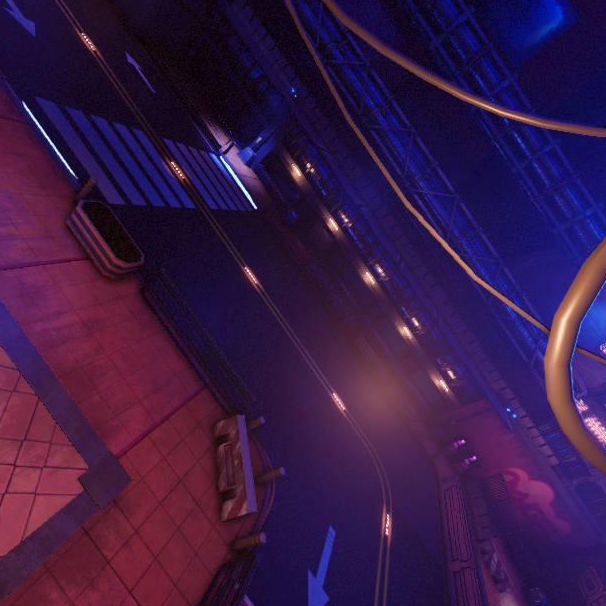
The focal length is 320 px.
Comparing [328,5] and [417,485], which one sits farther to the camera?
[417,485]

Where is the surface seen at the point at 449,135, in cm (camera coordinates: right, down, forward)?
(1404, -1606, 3112)

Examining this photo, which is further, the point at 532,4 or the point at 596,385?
the point at 532,4

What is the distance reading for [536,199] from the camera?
2210 centimetres

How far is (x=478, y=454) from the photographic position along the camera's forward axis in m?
25.4

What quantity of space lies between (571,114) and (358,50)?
109ft

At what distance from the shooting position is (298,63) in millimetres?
23965

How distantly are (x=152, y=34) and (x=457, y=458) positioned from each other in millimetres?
38788

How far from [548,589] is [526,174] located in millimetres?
30032

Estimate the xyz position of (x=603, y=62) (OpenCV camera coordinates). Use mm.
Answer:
(24500, -19605, 26690)

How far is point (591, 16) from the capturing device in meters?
26.3

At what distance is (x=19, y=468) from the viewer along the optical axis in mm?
5646

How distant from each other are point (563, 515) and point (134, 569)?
3152 centimetres

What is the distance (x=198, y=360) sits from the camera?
9.91 m

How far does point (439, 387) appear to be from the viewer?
25.3 m

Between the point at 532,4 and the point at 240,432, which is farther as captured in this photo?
the point at 532,4

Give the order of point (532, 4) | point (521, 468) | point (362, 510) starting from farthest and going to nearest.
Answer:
1. point (532, 4)
2. point (521, 468)
3. point (362, 510)

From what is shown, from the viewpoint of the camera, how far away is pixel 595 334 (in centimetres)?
2893

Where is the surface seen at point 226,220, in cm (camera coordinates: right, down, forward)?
(-426, -457, 1777)

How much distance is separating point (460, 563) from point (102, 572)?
63.3ft

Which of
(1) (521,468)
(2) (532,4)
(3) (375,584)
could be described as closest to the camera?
(3) (375,584)

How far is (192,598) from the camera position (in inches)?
263

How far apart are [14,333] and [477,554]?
2594cm
